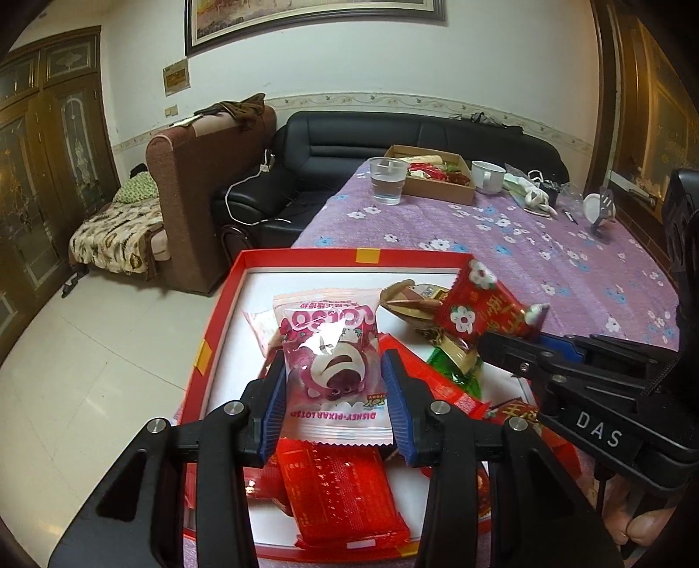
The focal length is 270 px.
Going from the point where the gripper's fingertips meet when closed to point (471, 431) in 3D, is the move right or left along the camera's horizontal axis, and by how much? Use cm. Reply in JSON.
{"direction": "right", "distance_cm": 4.0}

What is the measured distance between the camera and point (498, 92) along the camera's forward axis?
1.129 meters

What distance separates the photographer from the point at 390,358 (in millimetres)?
107

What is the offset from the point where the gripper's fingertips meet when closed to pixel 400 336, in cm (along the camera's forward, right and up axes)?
(9.1, 5.4, -0.7)

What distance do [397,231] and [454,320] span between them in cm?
23.0

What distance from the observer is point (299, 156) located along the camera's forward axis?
4.730 ft

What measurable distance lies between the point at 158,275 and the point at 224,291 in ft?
4.792

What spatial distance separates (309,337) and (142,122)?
2.923 metres

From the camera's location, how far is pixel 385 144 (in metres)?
1.340

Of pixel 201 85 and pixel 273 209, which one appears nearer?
pixel 273 209

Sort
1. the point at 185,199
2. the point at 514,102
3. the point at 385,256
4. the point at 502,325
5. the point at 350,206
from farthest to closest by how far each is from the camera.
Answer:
the point at 514,102 → the point at 185,199 → the point at 350,206 → the point at 385,256 → the point at 502,325

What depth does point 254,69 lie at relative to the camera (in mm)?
1370

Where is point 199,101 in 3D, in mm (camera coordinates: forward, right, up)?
(1563, -1082, 1474)

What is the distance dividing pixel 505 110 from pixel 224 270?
2.015 meters

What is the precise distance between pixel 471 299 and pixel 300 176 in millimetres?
1487

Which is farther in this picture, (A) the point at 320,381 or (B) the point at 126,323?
(B) the point at 126,323

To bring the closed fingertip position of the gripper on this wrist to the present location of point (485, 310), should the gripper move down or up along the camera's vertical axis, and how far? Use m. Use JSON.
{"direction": "up", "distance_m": 0.021}

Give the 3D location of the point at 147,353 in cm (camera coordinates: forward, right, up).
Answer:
(110.0, -95.8, -34.0)

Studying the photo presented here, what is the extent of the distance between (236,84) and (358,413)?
7.103 feet

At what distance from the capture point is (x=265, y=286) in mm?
269

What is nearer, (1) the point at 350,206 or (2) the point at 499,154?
(1) the point at 350,206

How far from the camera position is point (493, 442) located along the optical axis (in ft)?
0.201

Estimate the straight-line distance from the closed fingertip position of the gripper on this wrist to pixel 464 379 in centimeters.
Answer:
9.7

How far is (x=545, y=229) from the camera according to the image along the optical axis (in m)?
0.389

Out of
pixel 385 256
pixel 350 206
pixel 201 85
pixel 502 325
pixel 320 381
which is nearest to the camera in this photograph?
pixel 320 381

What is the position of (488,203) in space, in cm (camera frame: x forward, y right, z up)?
(45.3, 29.9, 16.3)

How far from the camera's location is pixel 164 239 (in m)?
1.199
